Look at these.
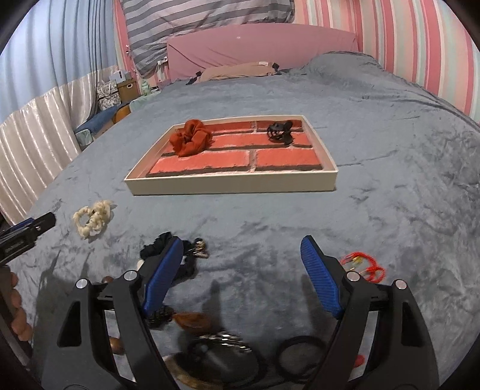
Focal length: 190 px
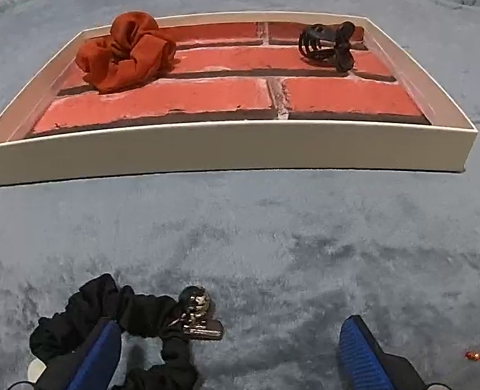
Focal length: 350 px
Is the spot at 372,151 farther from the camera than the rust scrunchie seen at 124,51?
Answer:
No
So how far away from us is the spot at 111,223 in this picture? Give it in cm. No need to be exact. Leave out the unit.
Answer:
18
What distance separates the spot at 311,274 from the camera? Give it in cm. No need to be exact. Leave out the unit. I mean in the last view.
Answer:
15
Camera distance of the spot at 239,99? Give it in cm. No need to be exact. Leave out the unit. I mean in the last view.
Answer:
27
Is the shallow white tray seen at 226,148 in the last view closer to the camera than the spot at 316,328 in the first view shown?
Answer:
No
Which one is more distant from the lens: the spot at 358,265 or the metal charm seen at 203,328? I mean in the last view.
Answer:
spot at 358,265
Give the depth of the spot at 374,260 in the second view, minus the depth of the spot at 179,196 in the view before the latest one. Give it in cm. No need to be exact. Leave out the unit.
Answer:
-11
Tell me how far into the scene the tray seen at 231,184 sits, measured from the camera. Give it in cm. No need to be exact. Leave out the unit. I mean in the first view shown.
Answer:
25
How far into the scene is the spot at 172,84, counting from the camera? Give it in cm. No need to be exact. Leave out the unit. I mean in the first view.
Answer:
141
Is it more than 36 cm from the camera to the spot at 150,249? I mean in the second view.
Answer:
No
